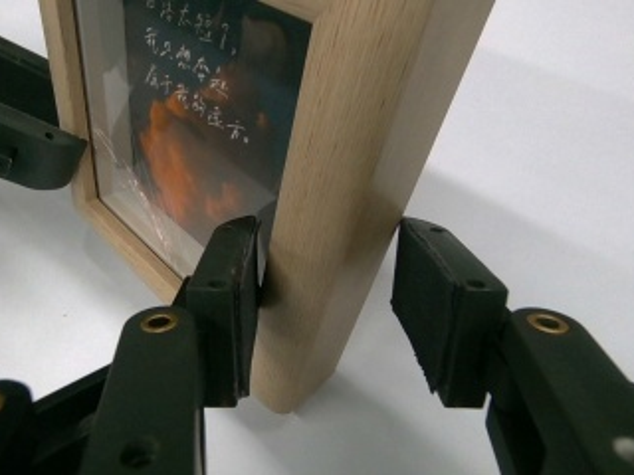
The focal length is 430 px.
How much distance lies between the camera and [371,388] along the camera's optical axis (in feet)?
0.475

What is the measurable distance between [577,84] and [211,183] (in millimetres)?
196

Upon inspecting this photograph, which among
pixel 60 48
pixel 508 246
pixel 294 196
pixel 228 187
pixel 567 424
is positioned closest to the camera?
pixel 567 424

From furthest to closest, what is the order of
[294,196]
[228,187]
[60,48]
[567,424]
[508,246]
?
1. [508,246]
2. [60,48]
3. [228,187]
4. [294,196]
5. [567,424]

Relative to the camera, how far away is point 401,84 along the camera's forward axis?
0.066 m

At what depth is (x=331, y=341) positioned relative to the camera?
10.8cm

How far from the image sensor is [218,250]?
0.083 m

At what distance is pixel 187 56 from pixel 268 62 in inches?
1.00

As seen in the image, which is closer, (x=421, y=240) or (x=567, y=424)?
(x=567, y=424)

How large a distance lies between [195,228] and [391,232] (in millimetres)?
62

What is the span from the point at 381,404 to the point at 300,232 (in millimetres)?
85

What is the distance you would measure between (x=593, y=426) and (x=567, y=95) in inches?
8.01

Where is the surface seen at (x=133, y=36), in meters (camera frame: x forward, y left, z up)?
(0.108, 0.047, 0.052)

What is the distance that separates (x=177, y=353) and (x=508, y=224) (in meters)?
0.151

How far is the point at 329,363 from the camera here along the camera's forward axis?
0.129 metres

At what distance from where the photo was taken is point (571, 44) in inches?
9.08

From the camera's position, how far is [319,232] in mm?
81

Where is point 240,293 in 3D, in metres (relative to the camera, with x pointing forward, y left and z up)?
(0.074, 0.013, -0.010)

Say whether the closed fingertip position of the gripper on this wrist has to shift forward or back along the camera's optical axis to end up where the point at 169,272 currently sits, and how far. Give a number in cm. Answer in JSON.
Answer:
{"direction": "forward", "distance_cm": 3.9}

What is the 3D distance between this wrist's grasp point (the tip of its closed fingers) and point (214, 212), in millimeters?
32

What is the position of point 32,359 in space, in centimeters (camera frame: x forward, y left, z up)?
(15.3, 10.6, -4.5)

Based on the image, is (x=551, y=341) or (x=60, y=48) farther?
(x=60, y=48)

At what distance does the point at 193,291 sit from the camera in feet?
0.229

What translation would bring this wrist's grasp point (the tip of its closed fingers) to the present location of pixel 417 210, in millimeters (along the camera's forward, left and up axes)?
(67, -39, 17)

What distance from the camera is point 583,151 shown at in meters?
0.194

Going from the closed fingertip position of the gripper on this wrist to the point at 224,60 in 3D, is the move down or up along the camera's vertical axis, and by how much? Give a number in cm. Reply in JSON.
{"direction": "up", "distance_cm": 4.4}

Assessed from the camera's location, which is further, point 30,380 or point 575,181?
point 575,181
